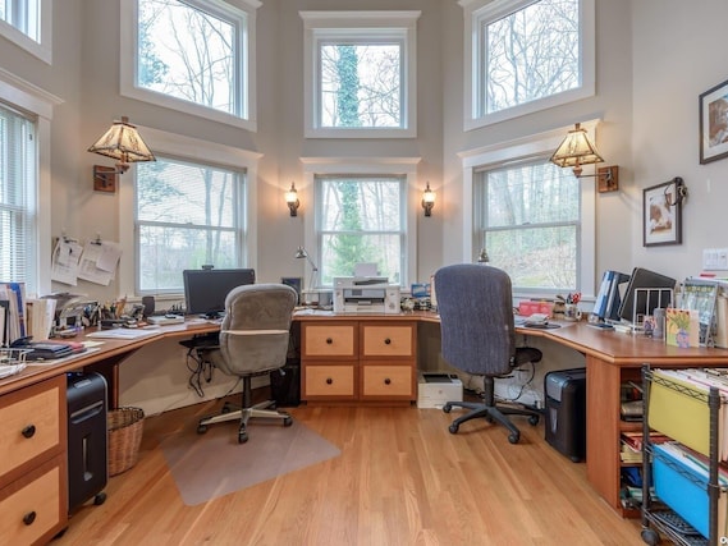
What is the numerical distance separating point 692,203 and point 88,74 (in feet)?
13.3

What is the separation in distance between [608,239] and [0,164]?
3.98m

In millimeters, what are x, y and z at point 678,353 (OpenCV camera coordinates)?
(1402, 358, 1584)

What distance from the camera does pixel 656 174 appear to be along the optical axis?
232cm

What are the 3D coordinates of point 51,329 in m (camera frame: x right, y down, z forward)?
(-1.77, 0.32, 2.07)

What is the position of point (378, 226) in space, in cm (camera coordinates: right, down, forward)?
(14, -46, 356)

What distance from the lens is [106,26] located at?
8.81 feet

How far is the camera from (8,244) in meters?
2.16

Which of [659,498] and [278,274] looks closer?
[659,498]

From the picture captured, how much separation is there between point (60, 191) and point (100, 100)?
76 cm

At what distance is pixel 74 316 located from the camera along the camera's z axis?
230 cm

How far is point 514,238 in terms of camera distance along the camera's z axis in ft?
10.4

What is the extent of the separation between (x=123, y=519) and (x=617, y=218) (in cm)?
344

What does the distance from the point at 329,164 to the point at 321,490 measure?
2.72m

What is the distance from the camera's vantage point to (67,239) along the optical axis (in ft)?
8.13

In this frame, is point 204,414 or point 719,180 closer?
point 719,180

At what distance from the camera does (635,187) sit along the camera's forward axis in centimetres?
249

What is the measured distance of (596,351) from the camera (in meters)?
1.69

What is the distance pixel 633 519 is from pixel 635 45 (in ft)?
9.68

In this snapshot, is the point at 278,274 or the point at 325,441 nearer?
the point at 325,441

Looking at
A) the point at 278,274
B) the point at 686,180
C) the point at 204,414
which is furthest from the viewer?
the point at 278,274

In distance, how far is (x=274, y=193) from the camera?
3506 mm

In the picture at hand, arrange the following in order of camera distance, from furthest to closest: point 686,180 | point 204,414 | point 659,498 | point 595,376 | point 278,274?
point 278,274 → point 204,414 → point 686,180 → point 595,376 → point 659,498
